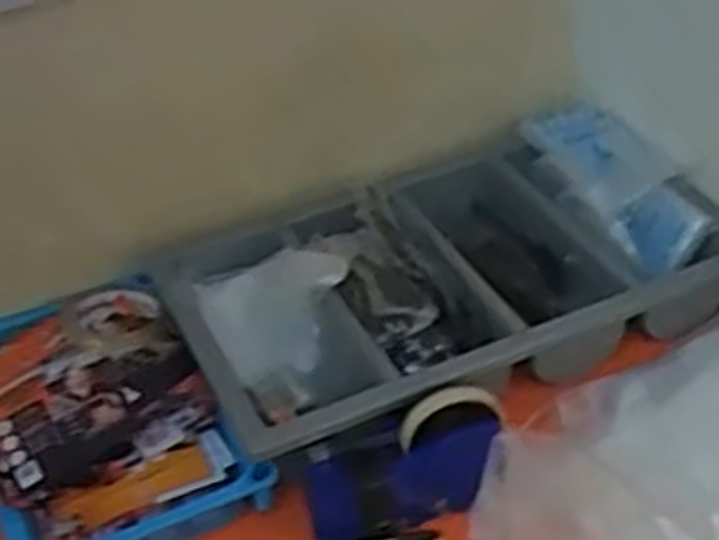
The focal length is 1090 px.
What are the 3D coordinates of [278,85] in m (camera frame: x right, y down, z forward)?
(-0.077, -0.177, 1.056)

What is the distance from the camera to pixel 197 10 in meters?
0.97

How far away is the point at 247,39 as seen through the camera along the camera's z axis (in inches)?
39.70

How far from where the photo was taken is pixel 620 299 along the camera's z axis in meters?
0.94

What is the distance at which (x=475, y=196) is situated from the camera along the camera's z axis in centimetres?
114.8

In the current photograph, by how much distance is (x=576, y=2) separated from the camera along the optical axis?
1146 mm

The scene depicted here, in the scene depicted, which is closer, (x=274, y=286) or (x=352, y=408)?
(x=352, y=408)

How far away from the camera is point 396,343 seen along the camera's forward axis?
93.3 centimetres

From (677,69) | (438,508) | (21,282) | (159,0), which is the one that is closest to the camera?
(438,508)

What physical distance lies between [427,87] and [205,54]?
258mm

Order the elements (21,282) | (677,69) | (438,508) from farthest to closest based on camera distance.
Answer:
(677,69) → (21,282) → (438,508)

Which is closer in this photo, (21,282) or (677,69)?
(21,282)

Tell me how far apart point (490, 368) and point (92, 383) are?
0.34 m

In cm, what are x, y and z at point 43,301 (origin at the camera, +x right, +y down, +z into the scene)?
(-29.7, 3.0, 104.9)

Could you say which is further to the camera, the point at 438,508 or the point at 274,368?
the point at 274,368

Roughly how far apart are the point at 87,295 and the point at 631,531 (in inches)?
22.23

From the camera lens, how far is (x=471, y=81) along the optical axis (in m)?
1.18

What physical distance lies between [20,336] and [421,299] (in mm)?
374

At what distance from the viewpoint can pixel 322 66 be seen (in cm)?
105.8

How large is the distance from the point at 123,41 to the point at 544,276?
0.45m

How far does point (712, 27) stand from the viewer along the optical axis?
3.888 ft

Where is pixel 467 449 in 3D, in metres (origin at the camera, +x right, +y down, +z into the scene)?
(0.084, 0.138, 0.840)

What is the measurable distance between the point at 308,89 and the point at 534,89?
30.3 centimetres
